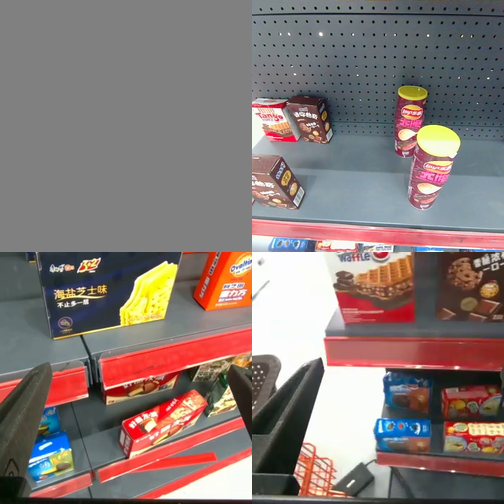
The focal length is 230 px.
* **camera range to the surface at (392, 273):** 23.5 cm
* **camera range to the surface at (407, 290):** 24.7 cm
* **camera range to the surface at (412, 325):** 27.2 cm
* **camera range to the surface at (429, 353):** 27.1 cm
